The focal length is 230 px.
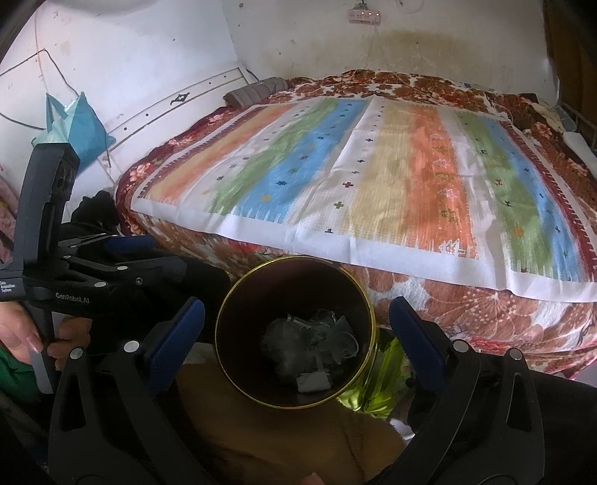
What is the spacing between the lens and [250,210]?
1.418ft

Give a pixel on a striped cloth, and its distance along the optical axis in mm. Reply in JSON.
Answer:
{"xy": [373, 179], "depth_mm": 417}

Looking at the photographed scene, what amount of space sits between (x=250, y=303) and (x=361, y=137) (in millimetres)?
495

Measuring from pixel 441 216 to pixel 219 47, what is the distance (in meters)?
1.714

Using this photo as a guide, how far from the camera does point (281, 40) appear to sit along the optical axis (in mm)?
1090

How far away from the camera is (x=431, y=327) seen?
0.265ft

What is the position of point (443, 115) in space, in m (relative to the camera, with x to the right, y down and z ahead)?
(0.560, -0.461, 0.652)

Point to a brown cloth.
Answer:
(284, 440)

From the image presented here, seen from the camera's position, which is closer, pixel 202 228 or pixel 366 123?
pixel 202 228

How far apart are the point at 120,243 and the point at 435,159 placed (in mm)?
596

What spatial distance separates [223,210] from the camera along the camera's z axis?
46.3cm

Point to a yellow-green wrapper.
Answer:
[377, 381]

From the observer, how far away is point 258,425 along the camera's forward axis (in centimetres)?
25.7

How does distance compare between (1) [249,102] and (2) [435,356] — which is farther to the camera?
(1) [249,102]

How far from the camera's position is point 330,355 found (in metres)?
0.407

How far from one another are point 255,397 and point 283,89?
146.6 centimetres

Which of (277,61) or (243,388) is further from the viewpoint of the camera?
(277,61)

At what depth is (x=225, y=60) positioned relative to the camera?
1.219 meters

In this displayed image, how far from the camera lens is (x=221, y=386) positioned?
12.64 inches

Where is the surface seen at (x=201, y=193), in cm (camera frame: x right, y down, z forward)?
(-23.6, -10.7, 53.0)
